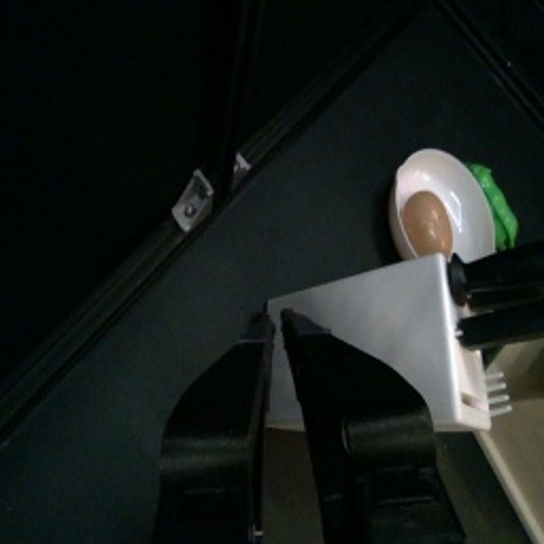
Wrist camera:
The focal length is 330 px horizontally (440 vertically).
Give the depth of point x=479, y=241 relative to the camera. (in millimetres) 510 mm
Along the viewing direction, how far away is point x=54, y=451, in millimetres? 306 mm
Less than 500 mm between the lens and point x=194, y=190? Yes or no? yes
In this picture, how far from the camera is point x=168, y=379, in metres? 0.347 m
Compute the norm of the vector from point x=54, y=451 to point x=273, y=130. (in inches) 15.2 in
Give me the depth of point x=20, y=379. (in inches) 11.8 in
